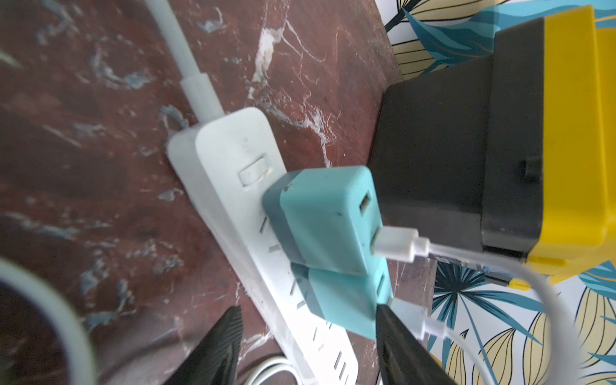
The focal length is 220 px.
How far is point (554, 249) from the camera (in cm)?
14.2
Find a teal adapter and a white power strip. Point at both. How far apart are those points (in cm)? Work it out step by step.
Teal adapter: pixel (319, 205), depth ≈ 8.2 cm
White power strip: pixel (225, 159), depth ≈ 8.9 cm
Offset across the image ≈ 4.2 cm
Depth offset = 8.9 - 8.2 = 0.7 cm
Total distance = √(offset across the image² + depth offset²) = √(4.2² + 0.7²) = 4.3 cm
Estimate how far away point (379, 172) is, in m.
0.22
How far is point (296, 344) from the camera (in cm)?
12.8
